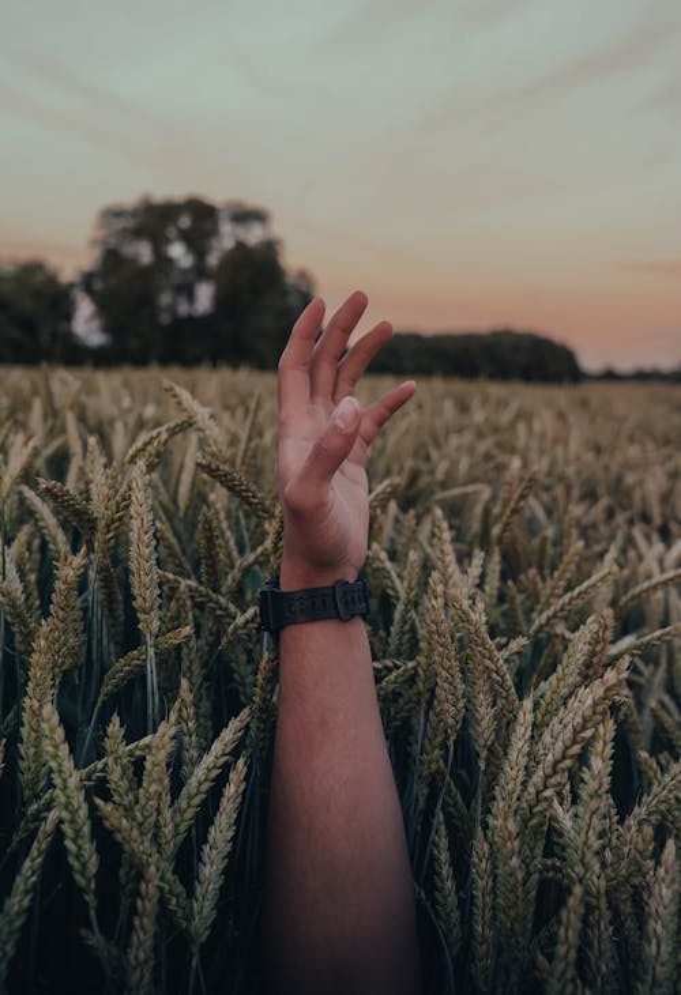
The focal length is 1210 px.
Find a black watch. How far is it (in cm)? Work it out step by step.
Position in the image: (311, 603)
Edges: (260, 609), (368, 598)
Apparent size = √((368 - 260)² + (609 - 598)²) = 109 px
Physical size ≈ 6.8 cm
Distance = focal length · physical size / apparent size = 1210 · 6.8 / 109 = 75.5 cm
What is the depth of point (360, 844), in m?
0.707
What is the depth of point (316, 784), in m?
0.723
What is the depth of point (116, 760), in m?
0.651
